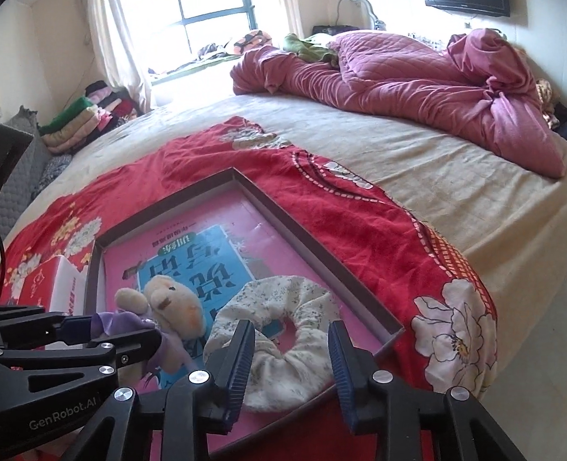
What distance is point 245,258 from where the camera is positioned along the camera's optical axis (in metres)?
0.25

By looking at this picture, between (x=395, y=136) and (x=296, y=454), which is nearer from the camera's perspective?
(x=296, y=454)

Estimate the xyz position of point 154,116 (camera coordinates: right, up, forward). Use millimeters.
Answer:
(-751, 683, 1278)

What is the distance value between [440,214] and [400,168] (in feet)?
0.36

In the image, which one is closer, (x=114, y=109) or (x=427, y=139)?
(x=427, y=139)

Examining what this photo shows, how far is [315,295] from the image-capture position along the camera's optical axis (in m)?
0.19

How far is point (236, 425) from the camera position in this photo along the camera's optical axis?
0.13m

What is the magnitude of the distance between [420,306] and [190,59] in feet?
11.64

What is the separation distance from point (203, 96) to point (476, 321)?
1624 millimetres

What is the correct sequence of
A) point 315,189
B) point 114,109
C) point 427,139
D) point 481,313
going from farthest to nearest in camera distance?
1. point 114,109
2. point 427,139
3. point 315,189
4. point 481,313

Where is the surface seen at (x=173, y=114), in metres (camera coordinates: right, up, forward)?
(-0.542, 0.586, 1.114)

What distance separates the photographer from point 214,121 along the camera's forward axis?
0.75 meters

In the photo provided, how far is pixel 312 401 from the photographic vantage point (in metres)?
0.12

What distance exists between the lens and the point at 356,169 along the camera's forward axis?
1.157 ft

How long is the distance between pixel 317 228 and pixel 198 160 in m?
0.28

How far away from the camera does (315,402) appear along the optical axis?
0.12 m

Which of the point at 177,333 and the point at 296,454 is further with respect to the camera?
the point at 177,333

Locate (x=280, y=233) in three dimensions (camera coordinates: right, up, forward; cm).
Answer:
(-0.3, -0.3, 27.0)

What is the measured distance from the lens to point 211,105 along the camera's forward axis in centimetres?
101.2

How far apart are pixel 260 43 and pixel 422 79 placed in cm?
269.4

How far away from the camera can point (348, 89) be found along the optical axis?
1.939ft

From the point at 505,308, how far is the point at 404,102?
477 millimetres

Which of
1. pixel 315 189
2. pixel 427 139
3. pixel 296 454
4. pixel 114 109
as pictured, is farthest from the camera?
pixel 114 109
